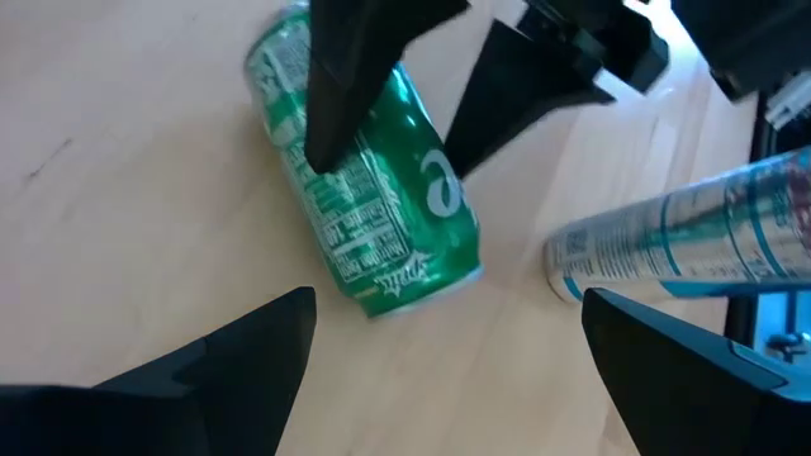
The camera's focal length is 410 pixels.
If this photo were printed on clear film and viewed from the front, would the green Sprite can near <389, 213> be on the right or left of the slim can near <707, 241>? Left
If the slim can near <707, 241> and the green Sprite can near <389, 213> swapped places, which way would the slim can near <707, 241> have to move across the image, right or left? Left
